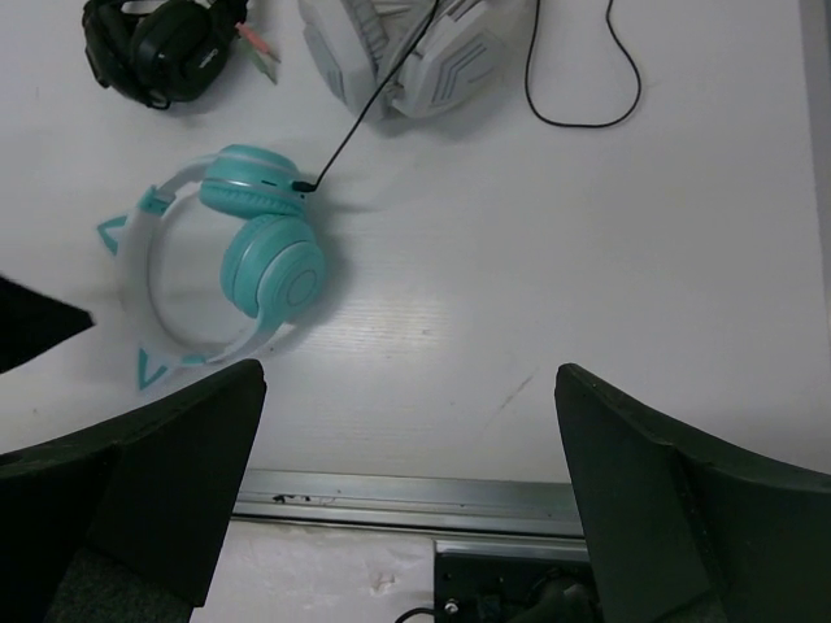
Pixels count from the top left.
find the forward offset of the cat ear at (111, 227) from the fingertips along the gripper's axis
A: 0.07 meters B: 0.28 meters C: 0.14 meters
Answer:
B
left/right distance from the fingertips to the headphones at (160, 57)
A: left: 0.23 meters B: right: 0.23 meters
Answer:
A
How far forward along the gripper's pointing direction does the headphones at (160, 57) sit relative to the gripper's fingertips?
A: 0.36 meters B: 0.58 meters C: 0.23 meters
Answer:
A
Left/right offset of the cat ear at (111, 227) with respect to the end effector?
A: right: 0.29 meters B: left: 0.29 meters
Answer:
B
